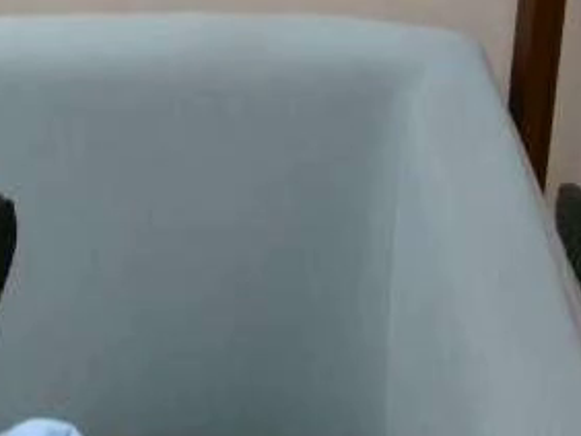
Depth reading at the point at (561, 95)?
1: 87.9 cm 2: 128.4 cm
-> 1: 87.9 cm
Guess how far the point at (452, 110) is from the lens.
1: 10.5 cm 2: 19.7 cm 3: 36.8 cm 4: 68.8 cm
-> 4: 68.8 cm
What's the camera depth reading for the point at (392, 114)?
1: 118.2 cm 2: 74.0 cm
-> 2: 74.0 cm
Check whether the distance from the camera to the point at (52, 79) is below 95 cm.
1: No 2: Yes
-> 2: Yes
Based on this photo, what's the distance between the point at (29, 282) and the point at (392, 114)?
1: 21.4 cm 2: 44.5 cm 3: 10.3 cm
-> 2: 44.5 cm
